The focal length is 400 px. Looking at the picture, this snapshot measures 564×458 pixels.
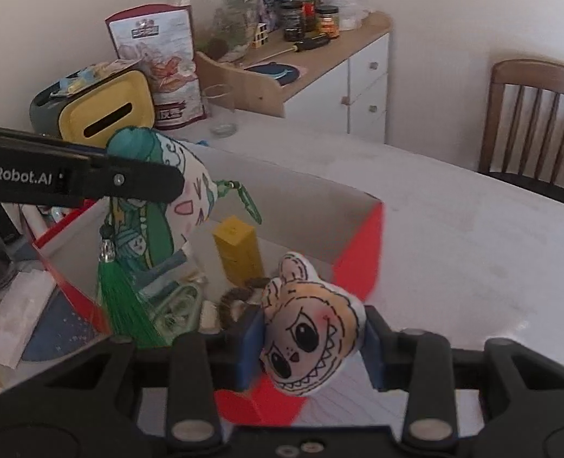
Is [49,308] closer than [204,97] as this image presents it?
Yes

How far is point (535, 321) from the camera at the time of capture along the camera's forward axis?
34.9 centimetres

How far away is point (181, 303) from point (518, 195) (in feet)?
1.497

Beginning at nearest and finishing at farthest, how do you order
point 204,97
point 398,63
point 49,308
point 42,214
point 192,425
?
point 192,425 → point 49,308 → point 42,214 → point 204,97 → point 398,63

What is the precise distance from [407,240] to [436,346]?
1.267ft

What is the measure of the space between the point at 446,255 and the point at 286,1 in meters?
0.871

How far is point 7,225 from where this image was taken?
19.92 inches

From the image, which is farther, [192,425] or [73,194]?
[73,194]

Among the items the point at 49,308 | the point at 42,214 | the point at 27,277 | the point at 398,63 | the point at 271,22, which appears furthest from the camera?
the point at 398,63

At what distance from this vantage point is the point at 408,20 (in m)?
1.024

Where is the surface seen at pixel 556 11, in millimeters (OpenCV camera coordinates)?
(703, -569, 755)

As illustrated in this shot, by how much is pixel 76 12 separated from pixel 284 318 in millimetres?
788

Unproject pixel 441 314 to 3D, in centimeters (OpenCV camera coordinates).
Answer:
(15.8, 8.6, 37.6)

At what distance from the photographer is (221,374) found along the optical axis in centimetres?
9.3

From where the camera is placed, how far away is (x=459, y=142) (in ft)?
3.850

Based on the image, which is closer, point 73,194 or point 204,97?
point 73,194

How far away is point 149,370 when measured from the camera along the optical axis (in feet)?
0.286

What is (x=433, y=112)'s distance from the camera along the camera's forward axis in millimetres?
1167

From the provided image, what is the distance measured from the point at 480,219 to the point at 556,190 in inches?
29.33

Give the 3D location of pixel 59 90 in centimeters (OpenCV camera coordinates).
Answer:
(-37.1, -22.4, 56.6)

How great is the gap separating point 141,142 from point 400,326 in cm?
29.3

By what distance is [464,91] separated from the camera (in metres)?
1.065

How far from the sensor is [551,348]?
0.323 meters
